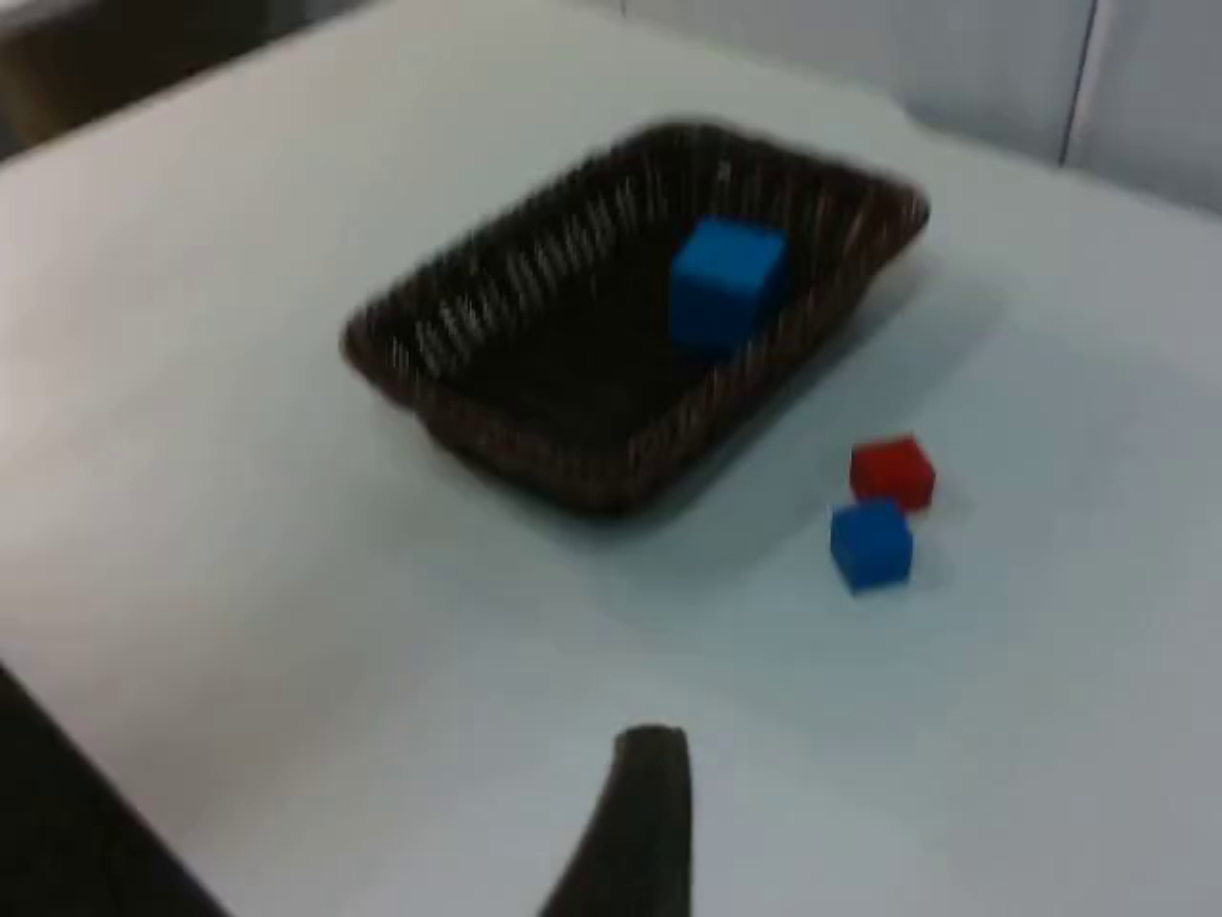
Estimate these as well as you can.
Prompt: When a scanner sweeps this picture from top to bottom, does it reach the small blue cube at column 728, row 276 later than the red cube at column 892, row 469?
Response: no

Prompt: If the robot shifts sideways to the camera's right, does it go away from or toward the red cube at column 892, row 469?
Response: toward

Prompt: In the sentence 'the small blue cube at column 728, row 276 is ___ than the red cube at column 892, row 469', which word makes the sentence false, smaller or bigger?
Response: smaller

Prompt: Suppose the image were accidentally flipped left-to-right. On which side of centre would the red cube at column 892, row 469 then be, right or left?
Response: left

Prompt: If you wanted to hide one of these under the other, which would go underneath, the small blue cube at column 728, row 276 or the red cube at column 892, row 469?
Response: the red cube

